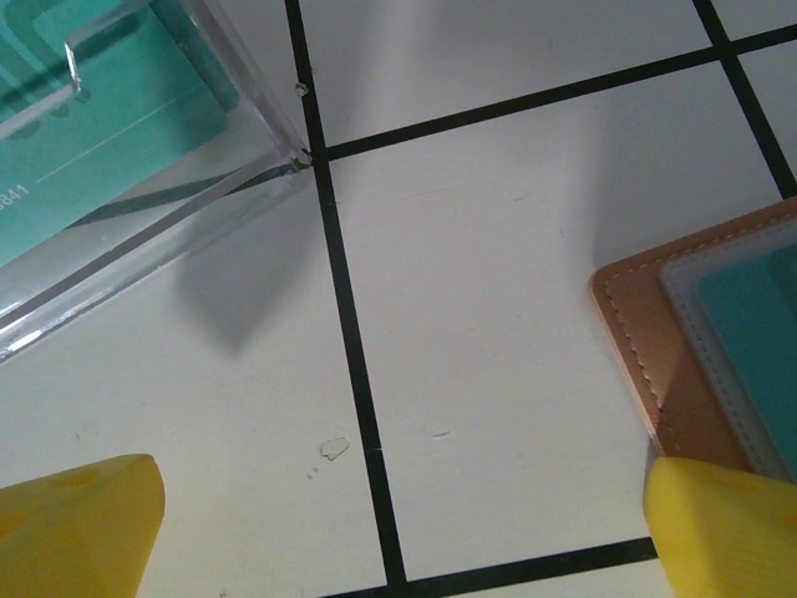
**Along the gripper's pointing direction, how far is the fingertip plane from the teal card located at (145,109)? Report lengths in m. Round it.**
About 0.05 metres.

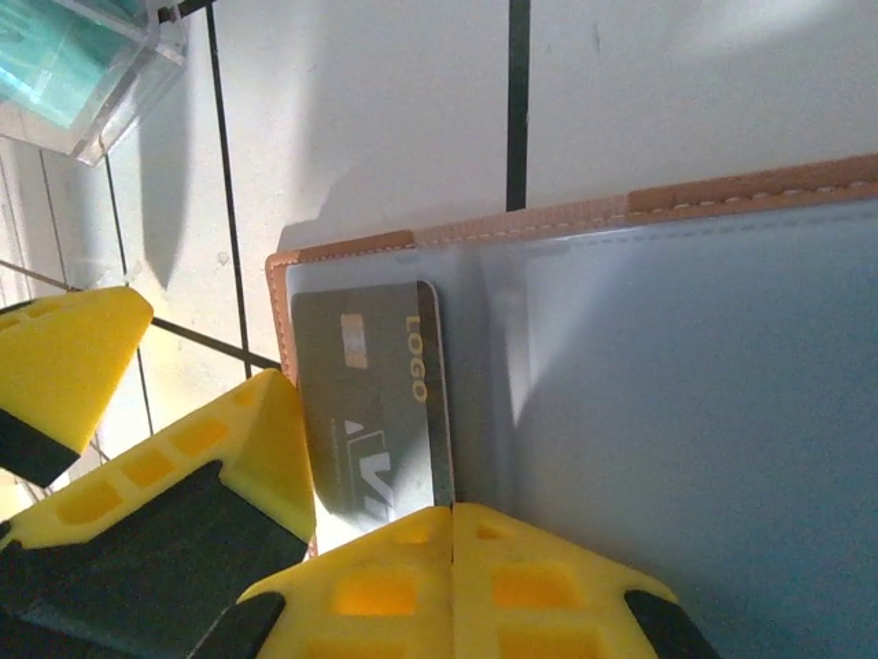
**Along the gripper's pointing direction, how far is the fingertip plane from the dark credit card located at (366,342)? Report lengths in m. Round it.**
About 0.03 metres.

